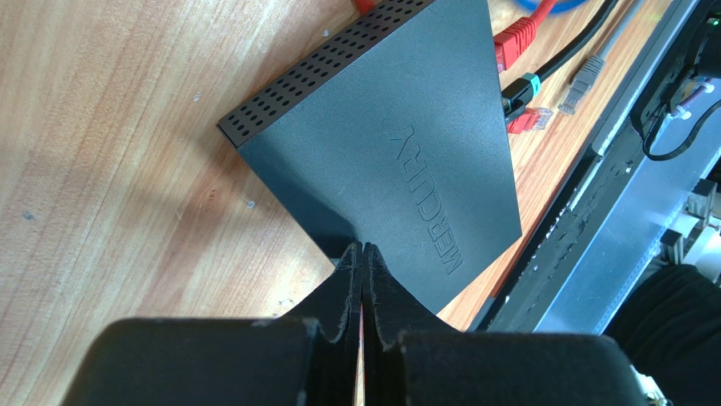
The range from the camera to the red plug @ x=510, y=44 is 15.5 cm.
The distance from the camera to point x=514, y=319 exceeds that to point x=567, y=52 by 17.7 cm.
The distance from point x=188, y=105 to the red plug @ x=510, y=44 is 12.8 cm.
